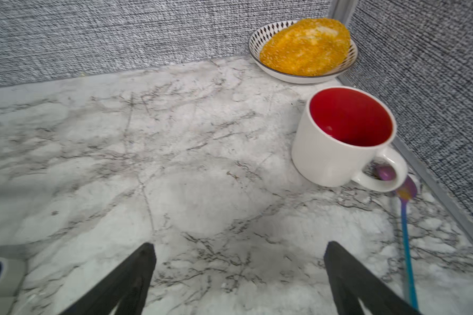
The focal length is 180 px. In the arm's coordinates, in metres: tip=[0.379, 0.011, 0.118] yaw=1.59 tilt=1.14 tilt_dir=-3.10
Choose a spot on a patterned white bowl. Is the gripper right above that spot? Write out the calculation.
Patterned white bowl: pixel (295, 78)
Where the gripper would land: (244, 278)
Gap right in the picture ~ 0.090 m
Gap up in the picture ~ 0.271 m
Picture right, in the arm's axes = (cos(yaw), sin(yaw)) = (cos(1.59), sin(1.59)) = (-0.019, 1.000)
Picture up, in the arm's axes = (-sin(yaw), cos(yaw)) = (-1.000, -0.019)
Move = gap right * picture right + gap up * picture up = 0.090 * (-0.019, 1.000) + 0.271 * (-1.000, -0.019) = (-0.273, 0.085) m
New position = tip + move = (0.379, 0.011) + (-0.273, 0.085) = (0.106, 0.096) m
Length of the move = sqrt((-0.273)**2 + 0.085**2) = 0.286 m
Lined up (within 0.02 m)? 0.286 >= 0.02, so no
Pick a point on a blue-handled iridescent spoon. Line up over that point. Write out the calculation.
Blue-handled iridescent spoon: pixel (405, 246)
Where the gripper would land: (244, 278)
Gap right in the picture ~ 0.165 m
Gap up in the picture ~ 0.027 m
Picture right, in the arm's axes = (cos(yaw), sin(yaw)) = (cos(1.59), sin(1.59)) = (-0.019, 1.000)
Picture up, in the arm's axes = (-sin(yaw), cos(yaw)) = (-1.000, -0.019)
Move = gap right * picture right + gap up * picture up = 0.165 * (-0.019, 1.000) + 0.027 * (-1.000, -0.019) = (-0.030, 0.164) m
New position = tip + move = (0.379, 0.011) + (-0.030, 0.164) = (0.349, 0.175) m
Length of the move = sqrt((-0.030)**2 + 0.164**2) = 0.167 m
Lined up to begin with (within 0.02 m)? 0.167 >= 0.02, so no
